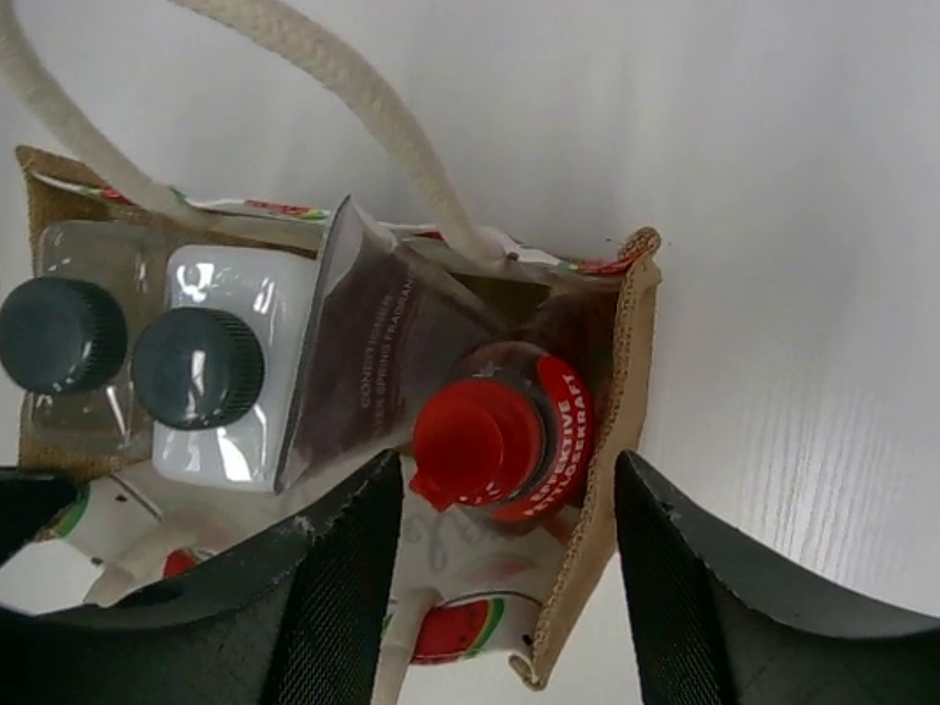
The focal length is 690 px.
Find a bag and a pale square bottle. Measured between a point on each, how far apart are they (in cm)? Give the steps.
Bag: pixel (67, 188), depth ≈ 23.0 cm
Pale square bottle: pixel (71, 324), depth ≈ 20.1 cm
Difference in the image plane ≈ 5.2 cm
Depth difference = 23.0 - 20.1 = 2.9 cm
Total distance = sqrt(difference in the image plane^2 + depth difference^2) = sqrt(5.2^2 + 2.9^2) = 6.0 cm
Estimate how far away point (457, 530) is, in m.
0.263
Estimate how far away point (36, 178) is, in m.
0.229
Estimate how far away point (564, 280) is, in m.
0.208
